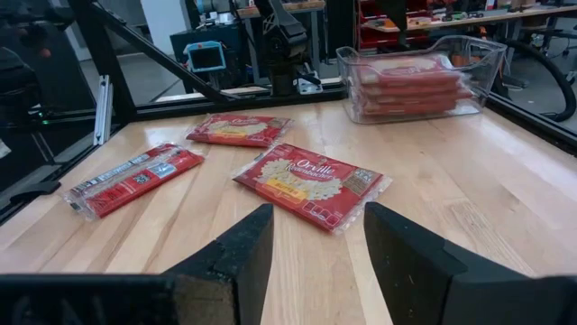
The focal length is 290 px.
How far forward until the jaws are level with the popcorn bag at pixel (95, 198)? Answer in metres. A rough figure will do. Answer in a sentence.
In the gripper's forward direction, the gap from the tips to the popcorn bag at pixel (95, 198) measures 0.23 m.
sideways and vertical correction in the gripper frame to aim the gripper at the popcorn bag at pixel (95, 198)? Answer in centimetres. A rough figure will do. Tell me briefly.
It's 26 cm left and 11 cm down.
